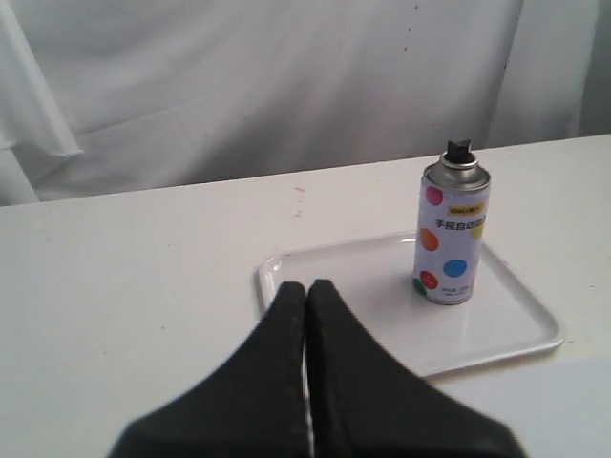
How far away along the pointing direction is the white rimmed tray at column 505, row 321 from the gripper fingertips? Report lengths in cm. Around 28.6 cm
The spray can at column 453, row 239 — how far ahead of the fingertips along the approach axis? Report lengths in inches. Around 11.7 in
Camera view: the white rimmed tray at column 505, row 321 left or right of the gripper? Right
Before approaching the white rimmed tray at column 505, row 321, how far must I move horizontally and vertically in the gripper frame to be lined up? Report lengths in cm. Right by 19.2 cm, then down by 18.9 cm
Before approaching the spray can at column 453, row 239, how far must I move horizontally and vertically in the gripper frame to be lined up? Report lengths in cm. Right by 13.7 cm, then down by 10.8 cm
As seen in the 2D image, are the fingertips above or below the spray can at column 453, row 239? Below
